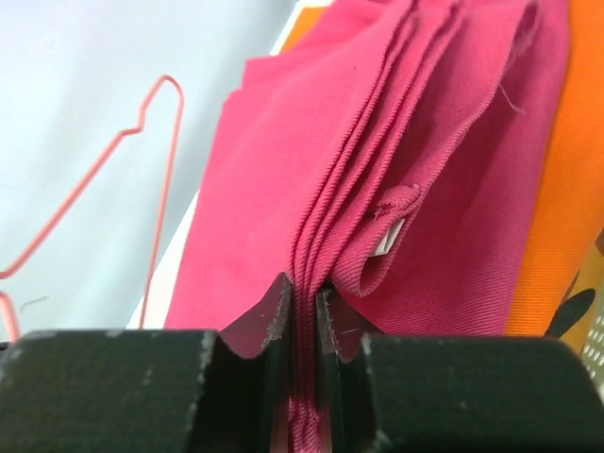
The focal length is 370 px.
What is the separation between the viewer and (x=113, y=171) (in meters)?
0.499

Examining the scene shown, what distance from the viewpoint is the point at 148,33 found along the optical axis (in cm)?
43.9

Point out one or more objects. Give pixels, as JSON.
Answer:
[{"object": "hanger", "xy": [168, 174]}]

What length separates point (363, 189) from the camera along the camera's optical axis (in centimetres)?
13.6

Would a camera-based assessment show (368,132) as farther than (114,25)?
No

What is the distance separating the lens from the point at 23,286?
502 mm

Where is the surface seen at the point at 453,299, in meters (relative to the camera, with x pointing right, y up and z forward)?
(0.069, -0.033, 0.173)

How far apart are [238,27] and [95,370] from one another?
560 mm

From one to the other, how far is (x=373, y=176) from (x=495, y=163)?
95 mm

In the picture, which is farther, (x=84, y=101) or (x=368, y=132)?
(x=84, y=101)

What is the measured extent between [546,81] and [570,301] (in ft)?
0.387

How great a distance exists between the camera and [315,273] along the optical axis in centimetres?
12.5

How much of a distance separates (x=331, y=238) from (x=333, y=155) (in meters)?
0.031

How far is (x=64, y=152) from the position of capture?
1.467 ft

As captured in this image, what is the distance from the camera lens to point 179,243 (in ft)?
1.777

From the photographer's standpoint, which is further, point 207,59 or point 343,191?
point 207,59

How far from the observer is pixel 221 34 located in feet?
1.631

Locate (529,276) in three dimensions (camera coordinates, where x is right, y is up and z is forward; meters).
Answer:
(0.106, -0.023, 0.174)
